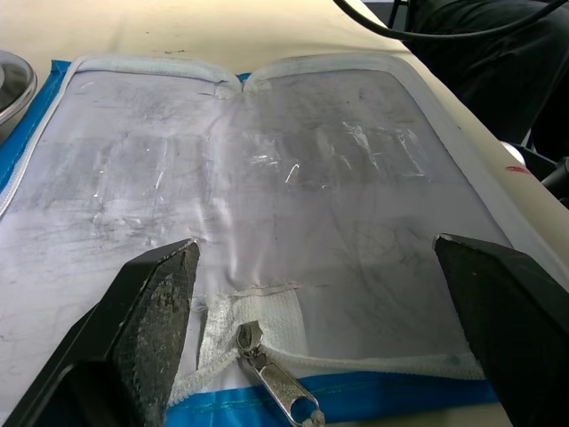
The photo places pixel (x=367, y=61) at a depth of 19 cm.
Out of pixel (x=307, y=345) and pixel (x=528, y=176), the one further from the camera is pixel (x=528, y=176).
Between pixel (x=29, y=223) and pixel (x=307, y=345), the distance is 9 cm.
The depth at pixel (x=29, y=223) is 11 cm.
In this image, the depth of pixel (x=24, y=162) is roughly 13 cm.
